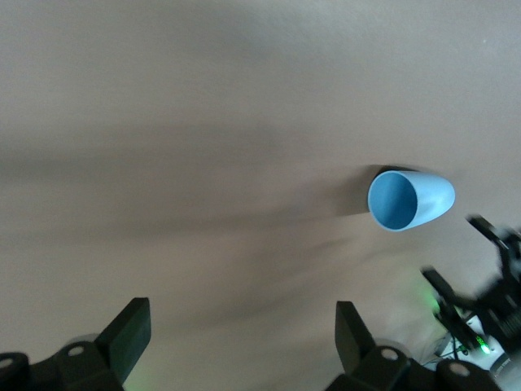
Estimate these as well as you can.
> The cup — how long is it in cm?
12.3 cm
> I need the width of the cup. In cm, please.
7.2 cm
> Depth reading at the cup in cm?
45.4 cm
